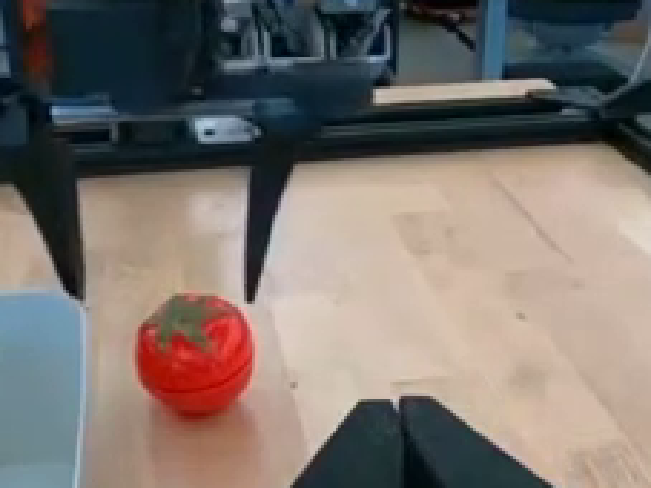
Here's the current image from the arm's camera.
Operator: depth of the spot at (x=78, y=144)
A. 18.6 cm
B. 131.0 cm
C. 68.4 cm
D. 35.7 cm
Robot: C
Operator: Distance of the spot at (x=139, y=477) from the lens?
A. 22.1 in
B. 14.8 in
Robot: B
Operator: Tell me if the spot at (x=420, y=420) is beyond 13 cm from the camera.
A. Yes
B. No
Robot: B
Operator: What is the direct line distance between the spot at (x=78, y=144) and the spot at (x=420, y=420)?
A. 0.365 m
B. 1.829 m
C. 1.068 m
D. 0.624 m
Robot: D
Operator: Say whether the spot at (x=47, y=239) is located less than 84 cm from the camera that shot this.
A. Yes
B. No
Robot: A
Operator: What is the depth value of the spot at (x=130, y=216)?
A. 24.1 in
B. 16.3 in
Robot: A
